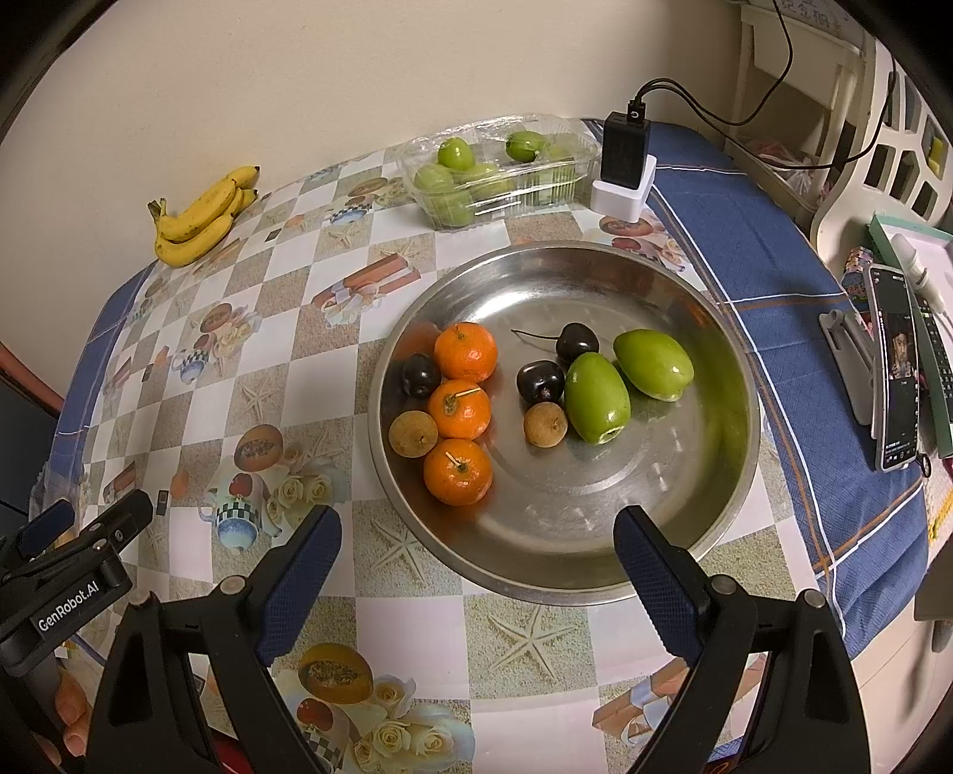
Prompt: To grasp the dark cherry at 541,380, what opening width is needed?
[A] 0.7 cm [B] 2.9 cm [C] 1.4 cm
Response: [B]

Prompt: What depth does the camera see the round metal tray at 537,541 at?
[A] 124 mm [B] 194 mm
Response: [B]

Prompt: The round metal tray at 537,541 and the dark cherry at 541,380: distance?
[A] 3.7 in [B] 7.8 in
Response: [A]

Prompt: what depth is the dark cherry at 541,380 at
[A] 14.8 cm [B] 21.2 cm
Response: [B]

